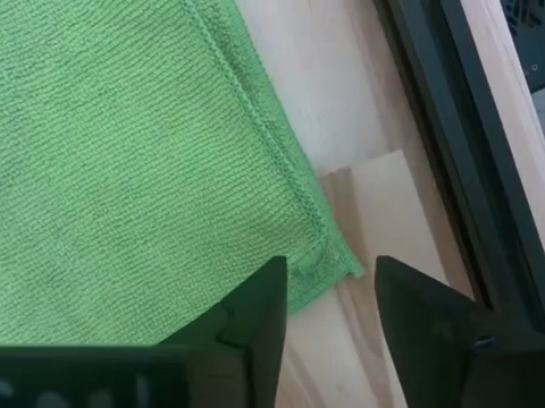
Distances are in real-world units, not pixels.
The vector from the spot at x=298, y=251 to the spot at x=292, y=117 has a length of 5.0 cm.
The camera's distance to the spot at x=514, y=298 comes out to 12.1 cm.
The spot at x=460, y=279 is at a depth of 13.7 cm.
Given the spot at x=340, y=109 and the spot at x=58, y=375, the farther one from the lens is the spot at x=340, y=109.
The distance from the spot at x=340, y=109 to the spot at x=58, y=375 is 12.3 cm.
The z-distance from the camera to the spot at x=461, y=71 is 11.9 cm.
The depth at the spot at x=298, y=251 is 13.9 cm.
